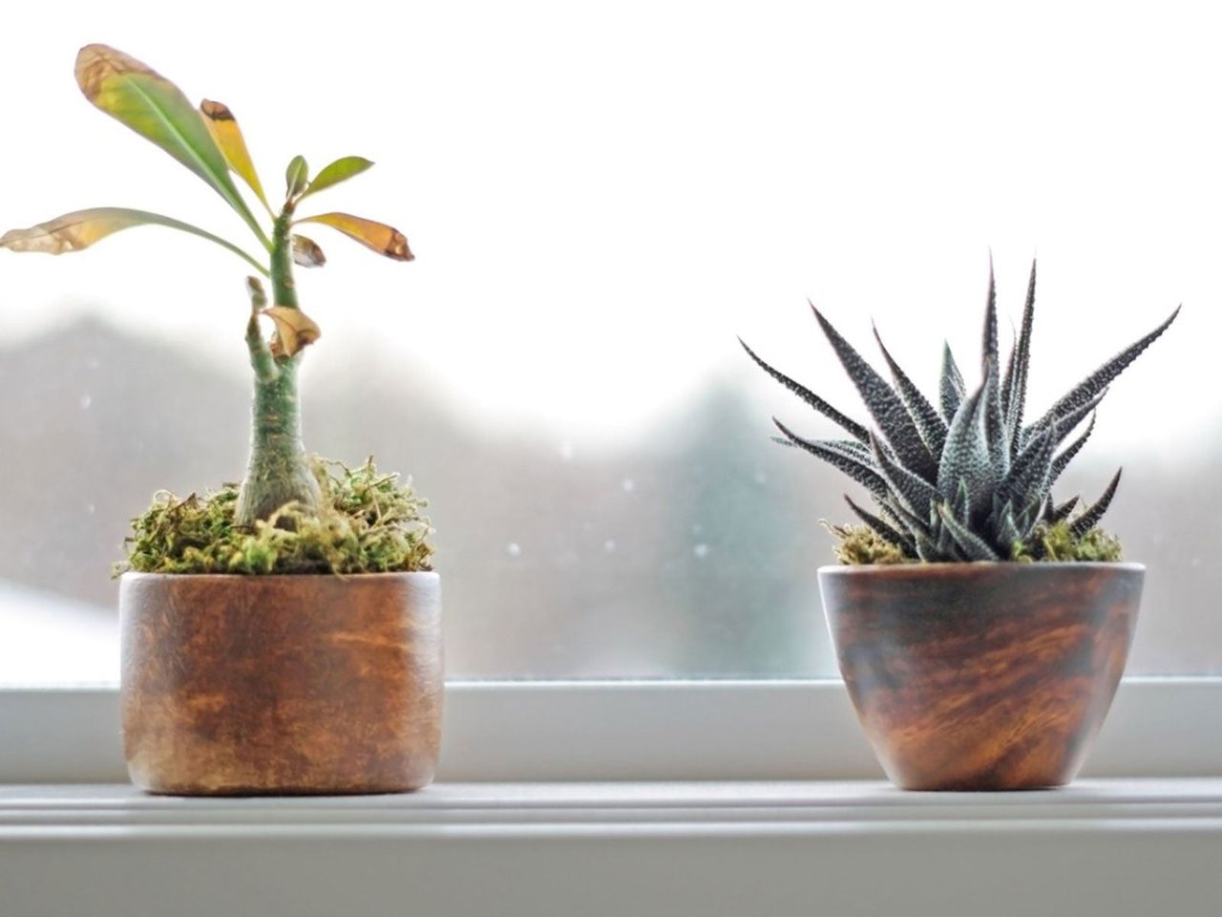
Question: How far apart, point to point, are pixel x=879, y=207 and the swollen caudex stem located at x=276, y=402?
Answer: 23.4 cm.

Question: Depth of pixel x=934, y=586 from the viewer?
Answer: 66.7 cm.

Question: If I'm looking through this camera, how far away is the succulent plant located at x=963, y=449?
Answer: 67.7 cm.

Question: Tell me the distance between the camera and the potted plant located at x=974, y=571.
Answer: 66.5 cm.

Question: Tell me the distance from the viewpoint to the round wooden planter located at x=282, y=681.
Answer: 66.0 cm.

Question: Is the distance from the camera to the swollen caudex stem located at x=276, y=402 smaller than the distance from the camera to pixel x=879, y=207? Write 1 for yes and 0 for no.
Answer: 1

